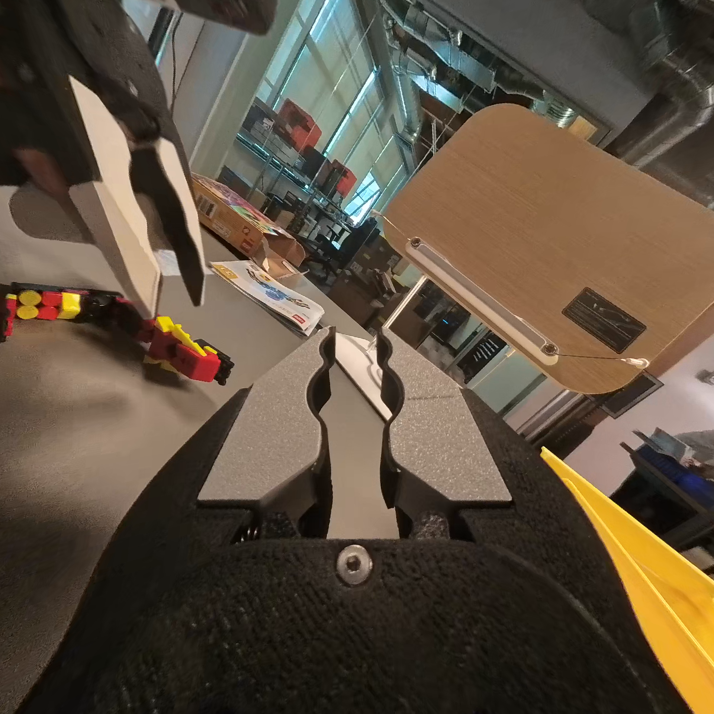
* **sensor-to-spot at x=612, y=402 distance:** 1.78 meters
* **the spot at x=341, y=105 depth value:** 4.60 meters
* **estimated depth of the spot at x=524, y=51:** 2.12 meters
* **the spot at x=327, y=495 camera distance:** 0.19 meters
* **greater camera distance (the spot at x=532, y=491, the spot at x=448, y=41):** the spot at x=448, y=41
